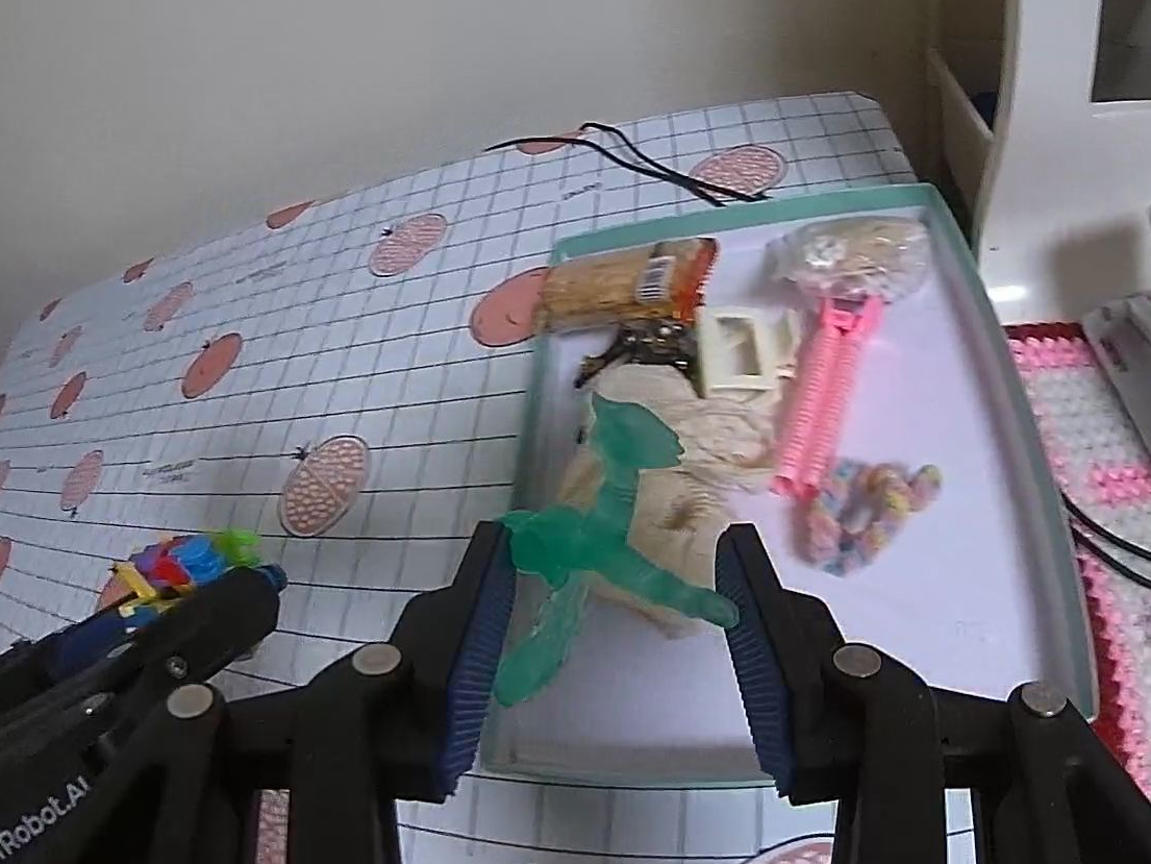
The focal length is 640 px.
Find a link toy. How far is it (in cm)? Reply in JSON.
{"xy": [178, 564], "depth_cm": 13.3}
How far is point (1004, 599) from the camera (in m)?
0.214
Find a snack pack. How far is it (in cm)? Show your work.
Position in the image: (627, 282)
Endpoints: (622, 249), (626, 324)
Size in the image = √((626 - 622)² + (324 - 249)²) = 75 px
Actual size ≈ 3.7 cm
Depth = focal length · actual size / size in the image = 640 · 3.7 / 75 = 31.6 cm
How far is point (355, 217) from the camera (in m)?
0.548
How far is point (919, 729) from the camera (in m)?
0.062
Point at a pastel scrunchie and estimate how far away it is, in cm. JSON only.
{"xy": [856, 513], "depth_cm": 23.3}
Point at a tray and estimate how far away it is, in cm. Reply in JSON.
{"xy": [928, 573], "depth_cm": 23.2}
